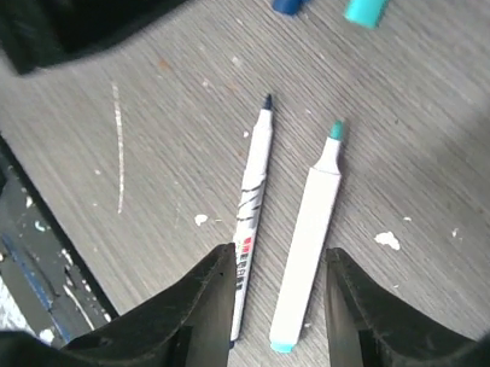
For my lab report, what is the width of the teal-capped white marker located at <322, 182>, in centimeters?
approx. 1.4 cm
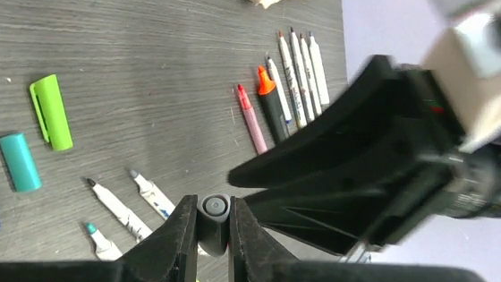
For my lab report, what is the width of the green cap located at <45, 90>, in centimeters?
approx. 1.5 cm
